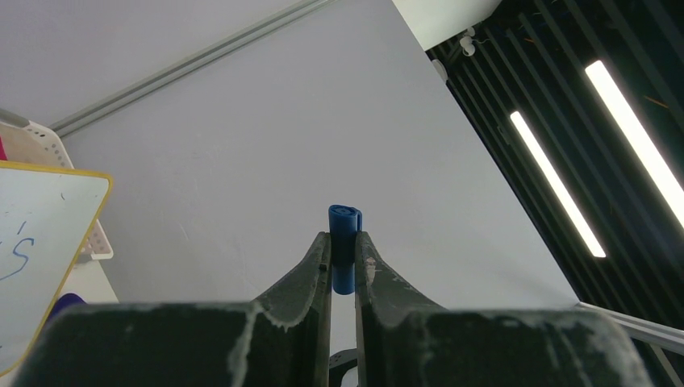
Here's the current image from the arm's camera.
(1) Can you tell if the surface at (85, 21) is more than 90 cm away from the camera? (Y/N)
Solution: N
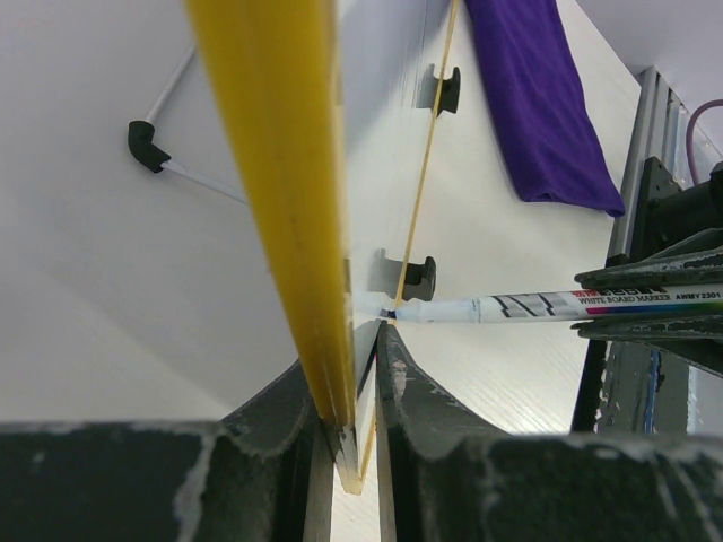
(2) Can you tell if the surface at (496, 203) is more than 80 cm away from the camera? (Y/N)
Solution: N
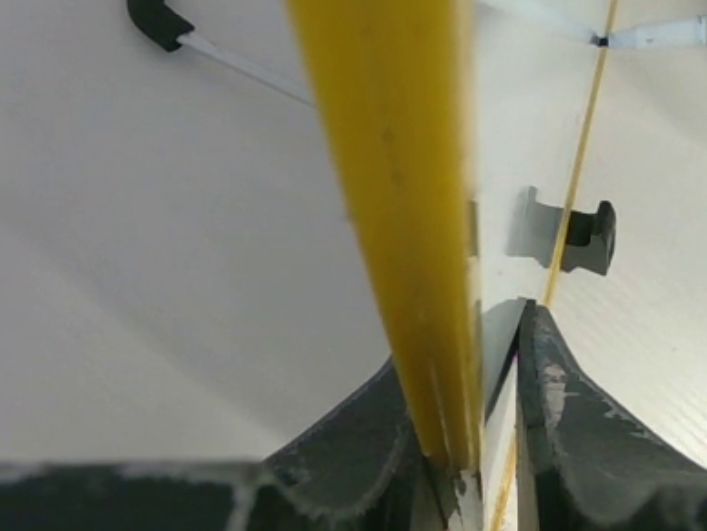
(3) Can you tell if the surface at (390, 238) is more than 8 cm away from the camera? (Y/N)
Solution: N
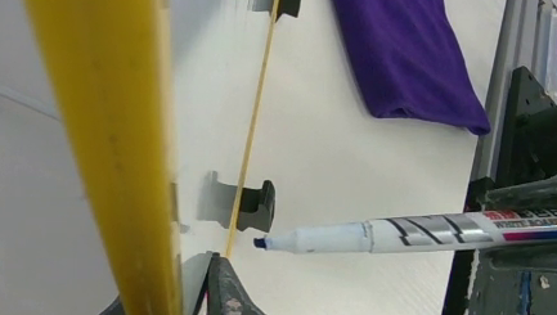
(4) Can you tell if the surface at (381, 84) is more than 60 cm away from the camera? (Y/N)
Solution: N
